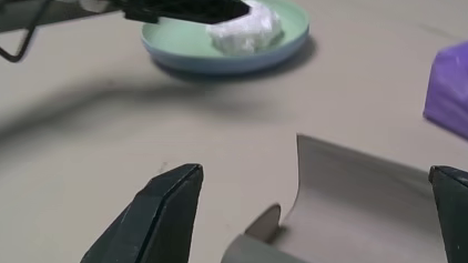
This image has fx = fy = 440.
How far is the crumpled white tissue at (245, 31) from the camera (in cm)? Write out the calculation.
Real size ~ 7.6 cm
Edge pixels: (218, 49), (274, 12)
Size in the image = sqrt((274 - 218)**2 + (49 - 12)**2) = 67 px
Depth = focal length * real size / size in the image = 440 * 7.6 / 67 = 49.9 cm
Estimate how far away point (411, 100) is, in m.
0.40
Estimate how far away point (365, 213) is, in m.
0.27
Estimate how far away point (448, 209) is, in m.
0.11
